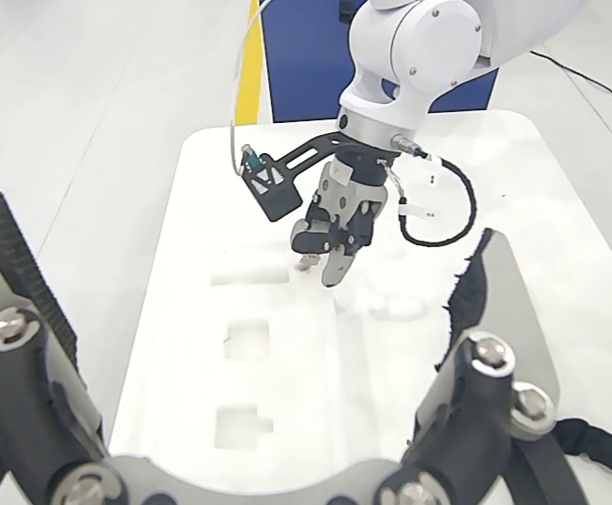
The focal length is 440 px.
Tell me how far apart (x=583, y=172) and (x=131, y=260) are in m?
1.524

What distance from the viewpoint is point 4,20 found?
2.502m

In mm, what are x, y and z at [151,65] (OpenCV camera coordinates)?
(-768, -937, 2039)

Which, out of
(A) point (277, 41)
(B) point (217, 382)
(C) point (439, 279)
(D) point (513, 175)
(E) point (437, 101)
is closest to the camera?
(B) point (217, 382)

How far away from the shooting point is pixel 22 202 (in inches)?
59.32

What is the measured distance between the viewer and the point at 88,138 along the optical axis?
1.721 metres

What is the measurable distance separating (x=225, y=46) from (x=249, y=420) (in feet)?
6.866

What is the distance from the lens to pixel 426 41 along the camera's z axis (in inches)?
13.14

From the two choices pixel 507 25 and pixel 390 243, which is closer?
pixel 507 25

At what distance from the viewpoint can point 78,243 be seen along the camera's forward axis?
1380 millimetres

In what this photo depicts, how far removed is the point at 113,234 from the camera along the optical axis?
4.595ft

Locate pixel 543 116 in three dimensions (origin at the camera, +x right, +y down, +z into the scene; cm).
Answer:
(91.0, -52.3, 171.7)

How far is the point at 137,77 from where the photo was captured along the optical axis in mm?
1986

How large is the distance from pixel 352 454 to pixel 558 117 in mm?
1718

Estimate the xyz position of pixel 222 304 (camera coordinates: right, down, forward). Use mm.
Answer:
(-100, 62, 521)

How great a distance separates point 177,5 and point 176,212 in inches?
92.91

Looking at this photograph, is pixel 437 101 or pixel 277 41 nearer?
pixel 277 41

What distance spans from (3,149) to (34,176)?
0.297 meters

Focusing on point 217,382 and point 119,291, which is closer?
point 217,382

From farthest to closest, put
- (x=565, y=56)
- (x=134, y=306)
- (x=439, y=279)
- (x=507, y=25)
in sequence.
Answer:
(x=565, y=56) → (x=134, y=306) → (x=439, y=279) → (x=507, y=25)

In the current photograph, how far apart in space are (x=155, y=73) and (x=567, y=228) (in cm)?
193.5

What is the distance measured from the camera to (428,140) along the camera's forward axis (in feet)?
2.401

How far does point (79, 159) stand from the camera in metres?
1.639
